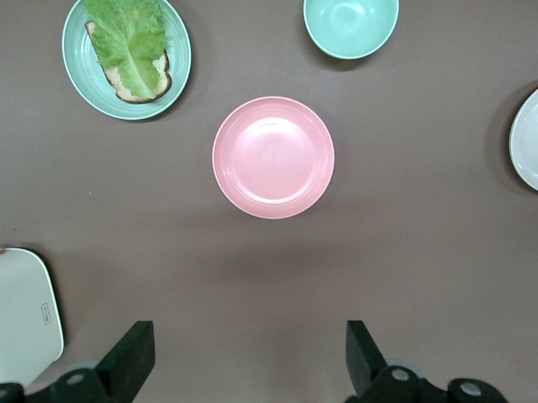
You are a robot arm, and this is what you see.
**Question:** Can I get the width of the pink plate at [273, 158]? Roughly is fine. Reply in plain English.
**Answer:** The real width of the pink plate at [273, 158] is roughly 20 centimetres.

**Question:** What distance separates the pink plate at [273, 158] from the camera? Roughly is fine. Reply in plain English.
**Answer:** From the viewpoint of this photo, the pink plate at [273, 158] is 55 centimetres away.

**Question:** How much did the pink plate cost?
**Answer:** Can't tell from the photo.

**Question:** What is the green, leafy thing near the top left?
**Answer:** It is a piece of lettuce.

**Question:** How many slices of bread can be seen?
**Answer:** One.

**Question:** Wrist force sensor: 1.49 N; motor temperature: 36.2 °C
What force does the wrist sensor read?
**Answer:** The wrist force sensor reads 1.49 N.

